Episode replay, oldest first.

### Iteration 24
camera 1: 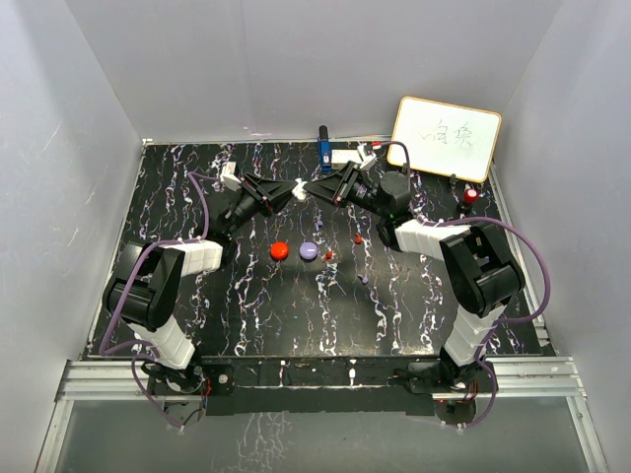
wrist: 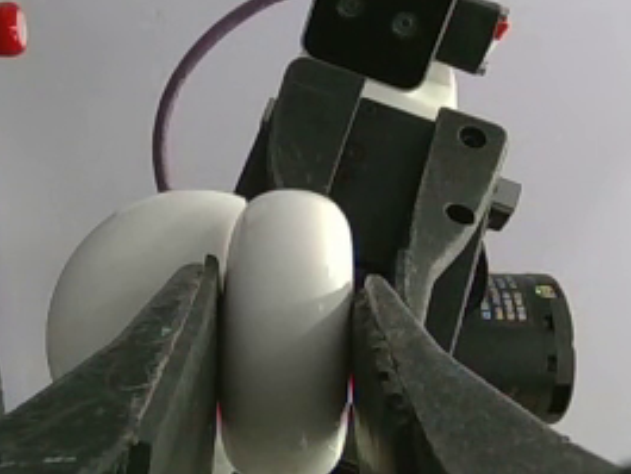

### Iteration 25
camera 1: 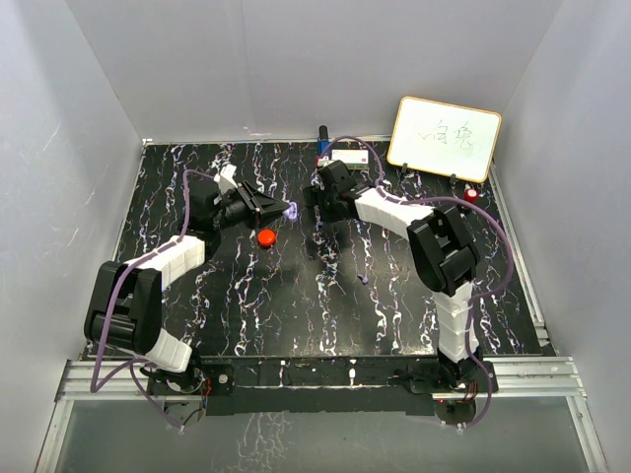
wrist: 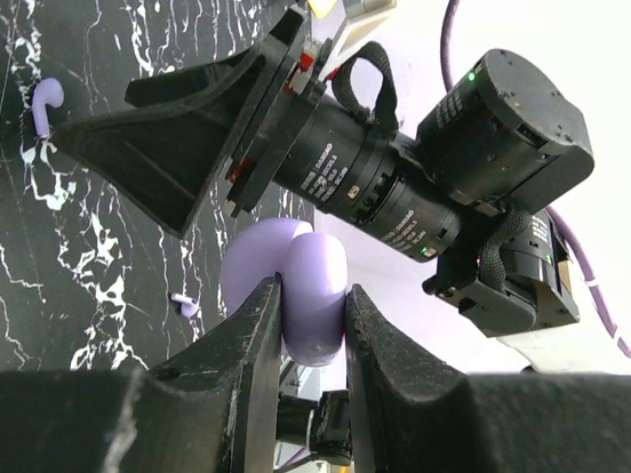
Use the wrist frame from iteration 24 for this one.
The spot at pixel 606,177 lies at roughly 77.8 centimeters from the camera.
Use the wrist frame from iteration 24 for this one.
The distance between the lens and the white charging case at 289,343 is 13.2 centimeters.
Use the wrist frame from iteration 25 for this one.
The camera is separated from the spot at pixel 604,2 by 62.6 centimeters.
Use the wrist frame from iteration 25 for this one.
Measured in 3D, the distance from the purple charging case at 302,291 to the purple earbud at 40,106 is 20.4 centimeters.
